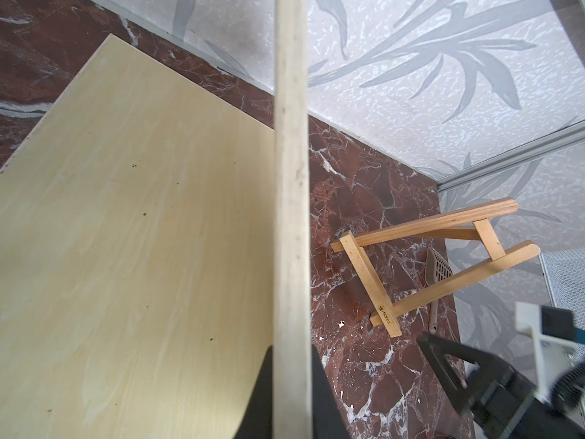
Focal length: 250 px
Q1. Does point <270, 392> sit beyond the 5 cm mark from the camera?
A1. Yes.

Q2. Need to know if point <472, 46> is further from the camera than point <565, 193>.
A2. No.

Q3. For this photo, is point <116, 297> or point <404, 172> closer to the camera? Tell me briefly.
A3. Of point <116, 297> and point <404, 172>, the camera is closer to point <116, 297>.

